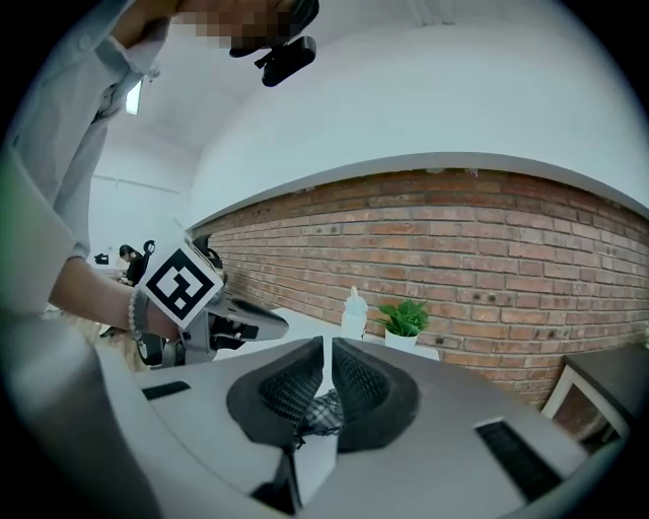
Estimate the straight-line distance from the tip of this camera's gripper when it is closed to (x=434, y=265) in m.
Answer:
0.575

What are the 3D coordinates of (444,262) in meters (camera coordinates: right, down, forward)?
(0.440, 0.007, 0.483)

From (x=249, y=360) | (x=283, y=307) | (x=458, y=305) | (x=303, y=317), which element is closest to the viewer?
(x=249, y=360)

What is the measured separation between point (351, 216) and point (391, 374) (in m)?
0.699

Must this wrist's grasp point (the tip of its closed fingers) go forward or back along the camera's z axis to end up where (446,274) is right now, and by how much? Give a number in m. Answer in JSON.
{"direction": "forward", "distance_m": 0.370}

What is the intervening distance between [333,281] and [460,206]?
0.633 metres

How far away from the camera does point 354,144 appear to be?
0.541 meters

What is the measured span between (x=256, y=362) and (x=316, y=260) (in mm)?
737

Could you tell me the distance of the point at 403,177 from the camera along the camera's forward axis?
0.571 m

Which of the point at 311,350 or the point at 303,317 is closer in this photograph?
the point at 311,350

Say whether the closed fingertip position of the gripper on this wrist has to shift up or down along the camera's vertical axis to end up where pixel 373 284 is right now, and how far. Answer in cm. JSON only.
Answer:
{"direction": "down", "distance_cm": 5.0}

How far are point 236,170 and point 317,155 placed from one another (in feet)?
3.041

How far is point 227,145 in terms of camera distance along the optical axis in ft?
4.503

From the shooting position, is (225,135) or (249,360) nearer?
(249,360)

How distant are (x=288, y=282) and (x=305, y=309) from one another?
0.201 metres

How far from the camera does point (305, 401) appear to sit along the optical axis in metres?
0.073

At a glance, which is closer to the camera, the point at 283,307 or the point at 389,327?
the point at 389,327

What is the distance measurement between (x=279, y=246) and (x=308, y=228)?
10.31 inches

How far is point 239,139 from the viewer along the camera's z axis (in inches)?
46.59

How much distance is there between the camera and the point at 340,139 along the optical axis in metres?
0.576

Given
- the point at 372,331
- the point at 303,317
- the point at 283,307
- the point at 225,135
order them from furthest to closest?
1. the point at 225,135
2. the point at 283,307
3. the point at 303,317
4. the point at 372,331

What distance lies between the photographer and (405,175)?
56.6 centimetres

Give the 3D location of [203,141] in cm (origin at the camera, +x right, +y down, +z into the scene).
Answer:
(-243.8, -238.0, 212.0)

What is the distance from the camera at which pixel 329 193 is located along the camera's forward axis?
77.2 centimetres

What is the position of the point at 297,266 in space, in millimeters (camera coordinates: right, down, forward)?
(-159, 35, 874)

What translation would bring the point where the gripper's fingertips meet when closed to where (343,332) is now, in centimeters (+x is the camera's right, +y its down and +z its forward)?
(7.0, 20.4, 40.2)

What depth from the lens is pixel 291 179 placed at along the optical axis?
2.391 ft
